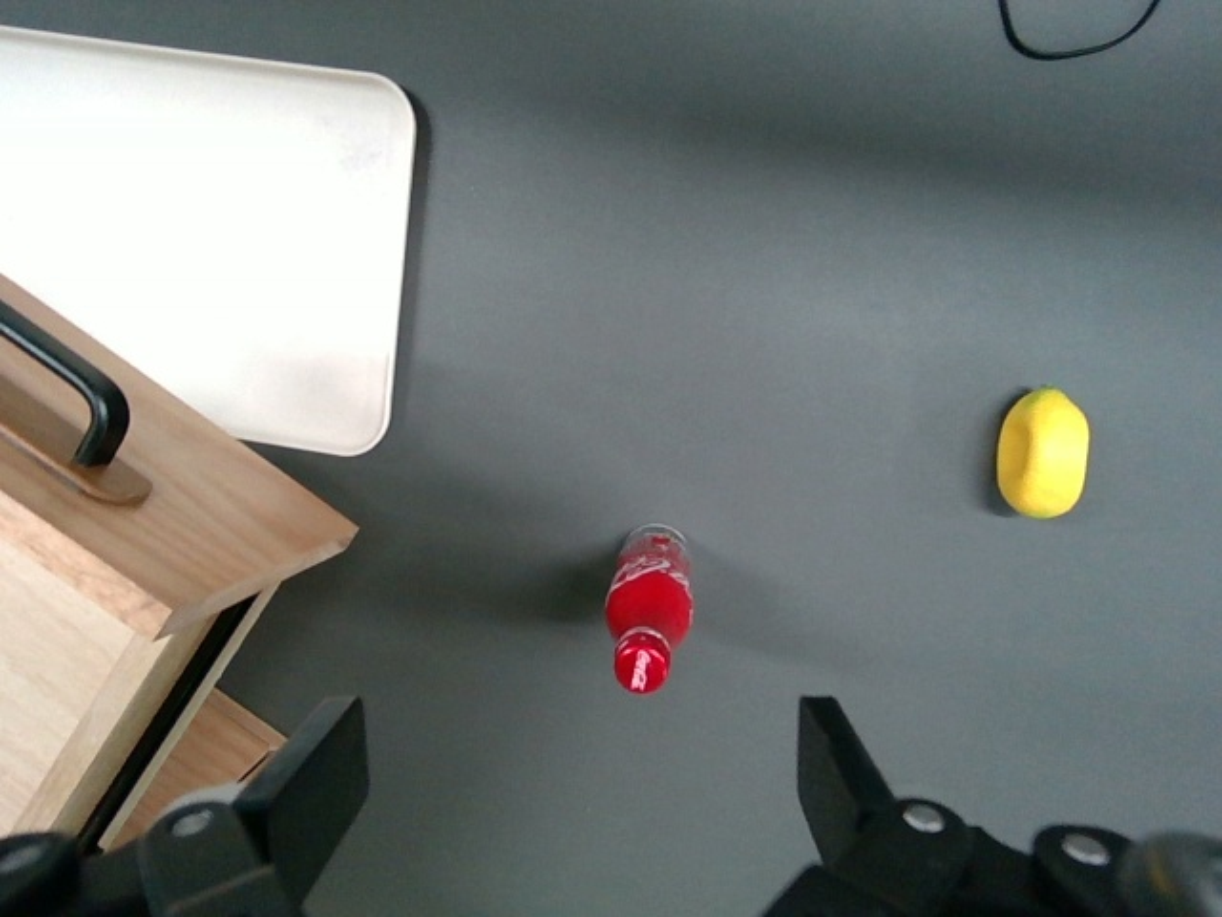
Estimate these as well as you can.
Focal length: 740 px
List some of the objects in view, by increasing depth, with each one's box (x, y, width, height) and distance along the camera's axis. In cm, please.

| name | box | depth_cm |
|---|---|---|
| wooden drawer box | [0, 277, 355, 560] | 30.3 |
| red coca-cola bottle | [605, 523, 88, 170] | 41.2 |
| yellow lemon | [997, 388, 93, 130] | 46.4 |
| white rectangular tray | [0, 27, 416, 428] | 53.3 |

